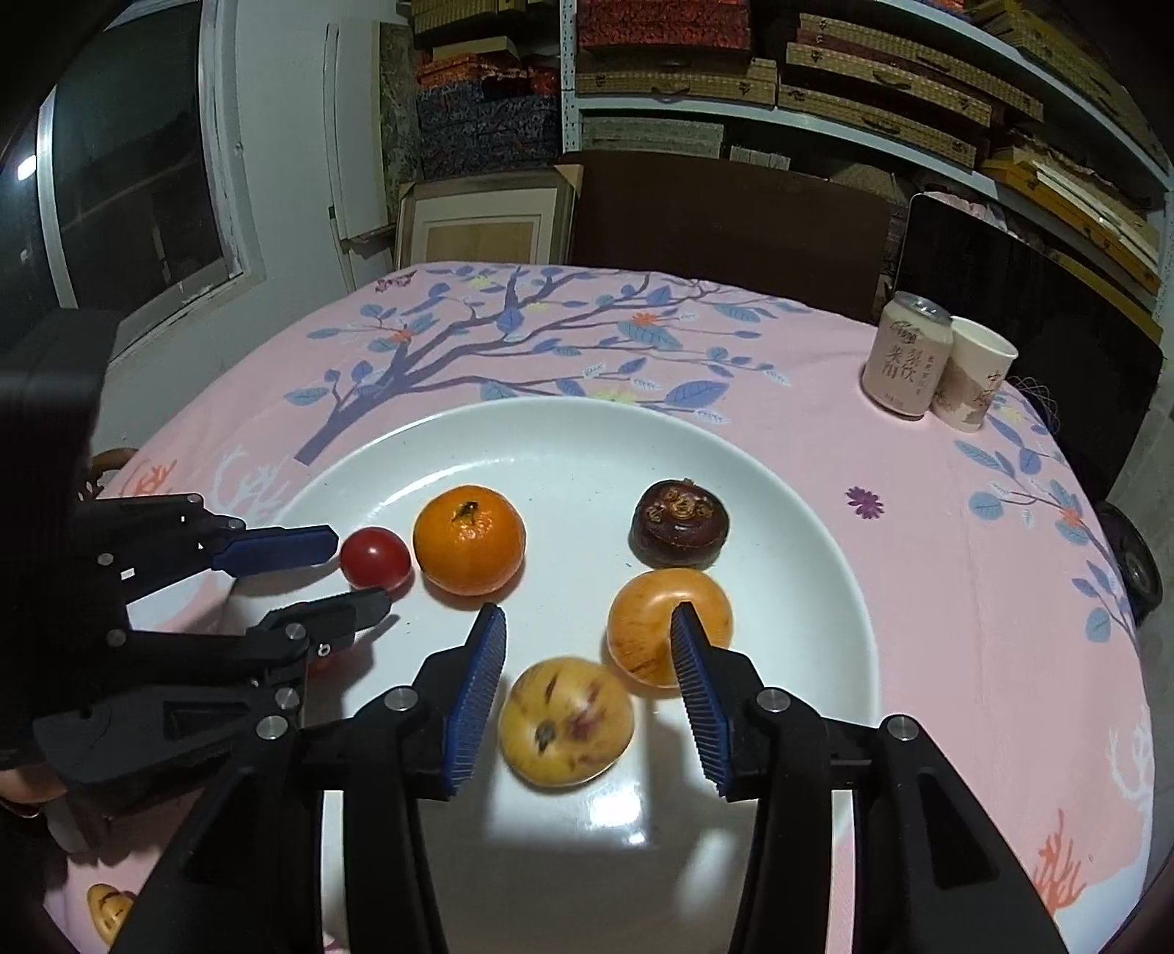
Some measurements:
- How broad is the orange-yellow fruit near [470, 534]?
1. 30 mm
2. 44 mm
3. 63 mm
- 2
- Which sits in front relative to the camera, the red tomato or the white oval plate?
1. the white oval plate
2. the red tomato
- 1
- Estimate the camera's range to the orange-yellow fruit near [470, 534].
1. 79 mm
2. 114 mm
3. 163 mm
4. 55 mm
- 3
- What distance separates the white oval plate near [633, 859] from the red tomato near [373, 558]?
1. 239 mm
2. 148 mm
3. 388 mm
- 2
